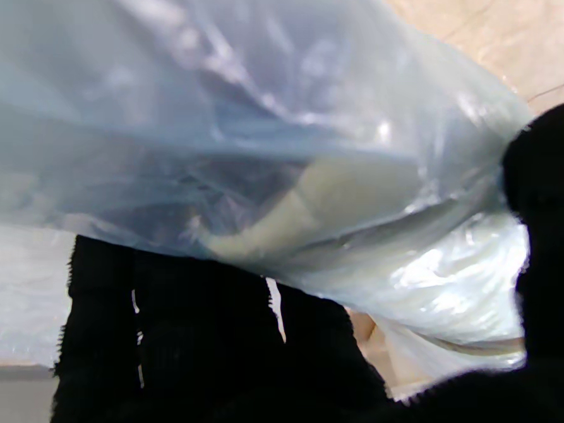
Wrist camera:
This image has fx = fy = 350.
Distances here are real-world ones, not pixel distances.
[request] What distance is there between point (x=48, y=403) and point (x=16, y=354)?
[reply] approx. 77 mm
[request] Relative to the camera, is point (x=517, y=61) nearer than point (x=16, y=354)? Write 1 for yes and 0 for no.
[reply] 1
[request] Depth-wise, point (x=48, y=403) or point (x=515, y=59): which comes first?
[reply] point (x=515, y=59)
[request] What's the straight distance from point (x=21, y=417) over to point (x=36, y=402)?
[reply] approx. 18 mm
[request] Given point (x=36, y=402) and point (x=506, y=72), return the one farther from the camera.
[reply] point (x=36, y=402)
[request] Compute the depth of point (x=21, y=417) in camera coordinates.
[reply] approx. 340 mm
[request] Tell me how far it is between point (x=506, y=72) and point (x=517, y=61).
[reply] approx. 5 mm
